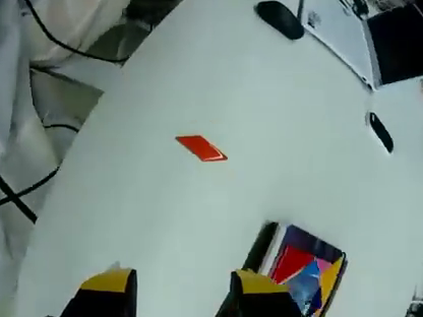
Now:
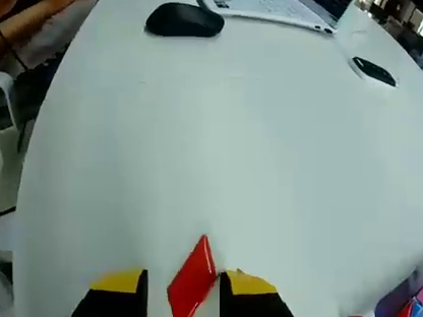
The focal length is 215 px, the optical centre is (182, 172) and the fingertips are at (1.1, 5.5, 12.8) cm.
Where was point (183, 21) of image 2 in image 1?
[279, 19]
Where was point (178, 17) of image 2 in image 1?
[278, 14]
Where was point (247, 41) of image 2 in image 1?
[309, 58]
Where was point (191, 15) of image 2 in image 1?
[286, 18]
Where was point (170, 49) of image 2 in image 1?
[261, 31]
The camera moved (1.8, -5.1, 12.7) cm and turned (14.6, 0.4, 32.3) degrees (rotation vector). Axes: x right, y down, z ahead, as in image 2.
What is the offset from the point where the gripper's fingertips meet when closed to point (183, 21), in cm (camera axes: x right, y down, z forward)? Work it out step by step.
In image 1: (279, 19)
Lens distortion: too large to triangulate
Estimated depth ≈ 21.9 cm
Right of the camera ≈ 0.1 cm
Down from the camera ≈ -18.7 cm
From the fingertips = (right, down, depth) − fingertips = (0.1, -18.7, 21.9) − (1.1, 5.5, 12.8) = (-1.0, -24.2, 9.1) cm
Between the fingers? no
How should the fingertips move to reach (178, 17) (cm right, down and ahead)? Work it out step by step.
In image 1: (278, 14)
Lens distortion: too large to triangulate
Estimated depth ≈ 21.7 cm
Right of the camera ≈ -0.5 cm
Down from the camera ≈ -19.3 cm
From the fingertips = (right, down, depth) − fingertips = (-0.5, -19.3, 21.7) − (1.1, 5.5, 12.8) = (-1.6, -24.8, 8.9) cm
Between the fingers? no
